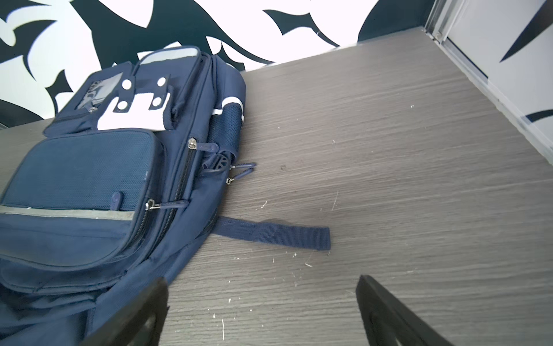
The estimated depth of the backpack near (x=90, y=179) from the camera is 242 millimetres.
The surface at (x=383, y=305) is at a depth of 78 millimetres.
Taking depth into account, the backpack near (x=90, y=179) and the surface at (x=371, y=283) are 313 millimetres apart.
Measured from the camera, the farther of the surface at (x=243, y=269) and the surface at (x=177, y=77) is the surface at (x=177, y=77).
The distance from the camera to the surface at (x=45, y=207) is 252 millimetres.
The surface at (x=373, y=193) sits 240 millimetres from the camera.
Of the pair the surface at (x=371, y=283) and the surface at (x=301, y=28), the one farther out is the surface at (x=301, y=28).
